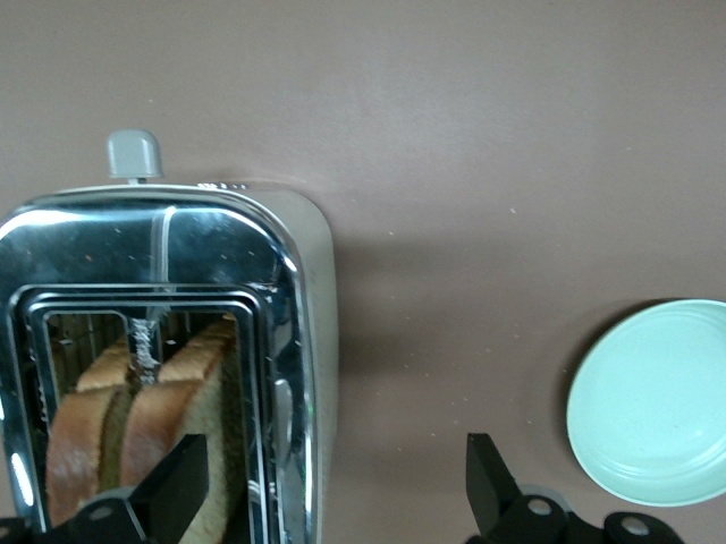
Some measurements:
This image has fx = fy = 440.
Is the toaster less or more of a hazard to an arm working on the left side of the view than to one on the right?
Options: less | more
more

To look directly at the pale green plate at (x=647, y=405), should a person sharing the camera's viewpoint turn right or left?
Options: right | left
right

